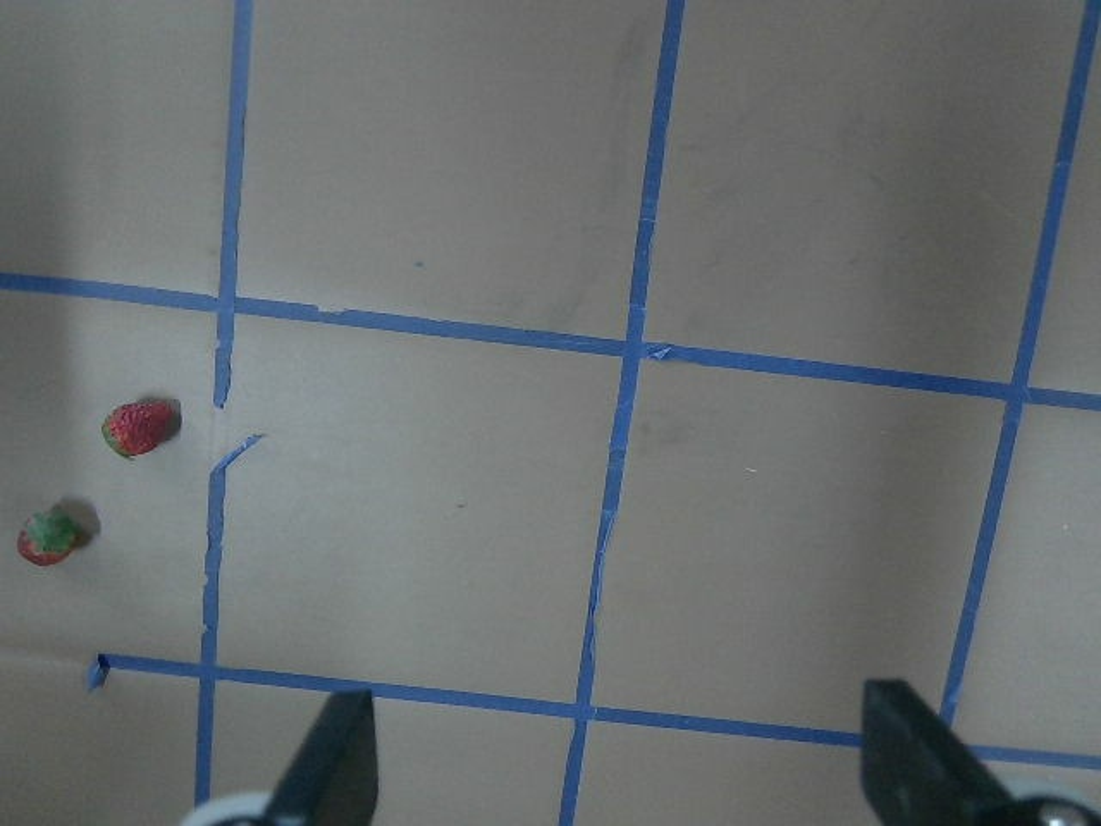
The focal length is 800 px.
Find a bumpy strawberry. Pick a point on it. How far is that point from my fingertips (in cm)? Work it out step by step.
Where the fingertips would meet: pixel (613, 703), depth ≈ 16.0 cm
Bumpy strawberry: pixel (140, 425), depth ≈ 46.5 cm
Forward = object depth - fingertip depth = 46.5 - 16.0 = 30.5 cm
Right of the fingertips ≈ -25.3 cm
Down from the fingertips ≈ -5.2 cm
Straight-line distance = √(forward² + right² + down²) = √(30.5² + (-25.3)² + (-5.2)²) = 40.0 cm
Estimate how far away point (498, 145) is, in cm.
46.1
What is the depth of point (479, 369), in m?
0.483
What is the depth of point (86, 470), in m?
0.494
